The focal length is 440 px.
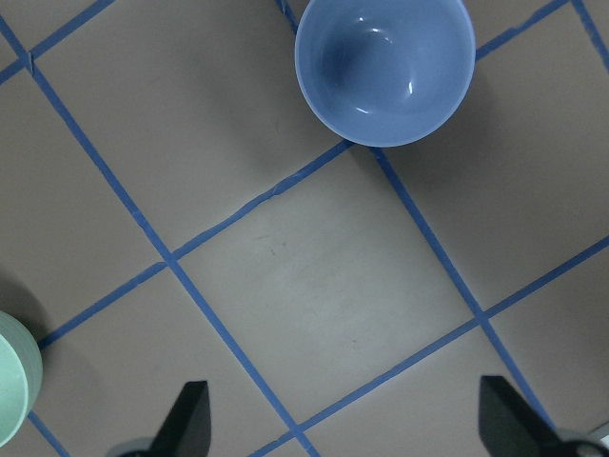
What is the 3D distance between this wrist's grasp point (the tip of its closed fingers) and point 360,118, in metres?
0.31

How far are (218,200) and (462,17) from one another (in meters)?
0.28

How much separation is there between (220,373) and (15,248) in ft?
0.82

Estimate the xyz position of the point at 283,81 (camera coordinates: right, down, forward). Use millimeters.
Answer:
(-24, -146, 434)

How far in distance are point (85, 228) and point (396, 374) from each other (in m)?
0.36

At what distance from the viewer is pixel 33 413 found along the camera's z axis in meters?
0.49

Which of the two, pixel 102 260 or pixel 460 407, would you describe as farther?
pixel 460 407

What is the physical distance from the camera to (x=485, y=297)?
47.3cm

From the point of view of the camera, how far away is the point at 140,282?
465mm

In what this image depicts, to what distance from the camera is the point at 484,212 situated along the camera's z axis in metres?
0.46

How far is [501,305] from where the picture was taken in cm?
47.5

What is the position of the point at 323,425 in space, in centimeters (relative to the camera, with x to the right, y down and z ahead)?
(1.8, 21.8, 49.4)

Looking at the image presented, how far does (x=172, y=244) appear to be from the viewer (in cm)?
45.9

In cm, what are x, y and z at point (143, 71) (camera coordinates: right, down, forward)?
(-16.0, -15.5, 43.2)

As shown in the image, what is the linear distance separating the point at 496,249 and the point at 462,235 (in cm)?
3.9

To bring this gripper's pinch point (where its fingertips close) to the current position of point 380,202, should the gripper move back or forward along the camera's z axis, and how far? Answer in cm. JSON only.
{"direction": "forward", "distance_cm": 29.4}

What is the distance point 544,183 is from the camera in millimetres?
454

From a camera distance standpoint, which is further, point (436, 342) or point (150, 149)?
point (436, 342)

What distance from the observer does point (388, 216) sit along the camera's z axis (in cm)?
45.7

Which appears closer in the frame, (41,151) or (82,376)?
(41,151)

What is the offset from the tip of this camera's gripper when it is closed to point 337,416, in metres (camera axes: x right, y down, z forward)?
(0.021, 0.150, 0.332)

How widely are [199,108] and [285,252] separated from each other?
169 mm

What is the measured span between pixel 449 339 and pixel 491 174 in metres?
0.18

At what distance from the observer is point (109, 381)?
482 millimetres

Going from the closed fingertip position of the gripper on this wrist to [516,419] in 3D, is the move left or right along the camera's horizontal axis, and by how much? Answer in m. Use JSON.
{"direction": "right", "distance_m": 0.044}
